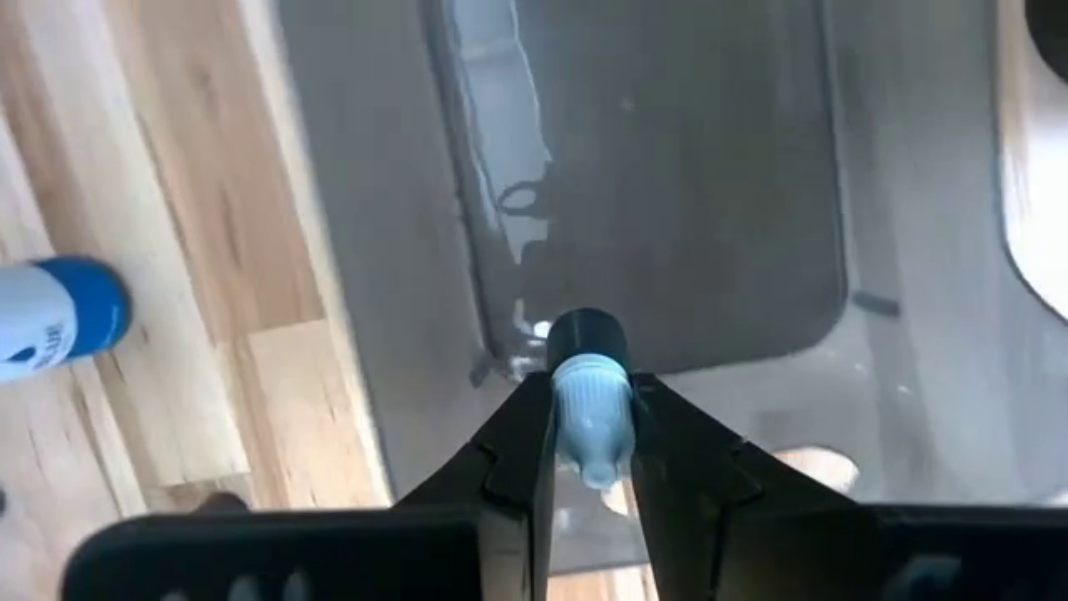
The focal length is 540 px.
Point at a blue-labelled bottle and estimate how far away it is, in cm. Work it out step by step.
Location: (64, 301)
Edges: (51, 260), (68, 360)
Size in the image = sqrt((68 - 51)^2 + (360 - 260)^2) = 101 px
Actual size: about 3.2 cm
Depth = focal length * actual size / size in the image = 540 * 3.2 / 101 = 17.1 cm
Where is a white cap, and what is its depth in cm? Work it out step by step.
Location: (591, 383)
Edges: (589, 353), (601, 490)
Size in the image = sqrt((601 - 589)^2 + (490 - 353)^2) = 138 px
Actual size: about 2.4 cm
Depth = focal length * actual size / size in the image = 540 * 2.4 / 138 = 9.4 cm
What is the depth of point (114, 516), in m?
0.20
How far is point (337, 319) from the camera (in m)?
0.18
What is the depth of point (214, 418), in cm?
19.3
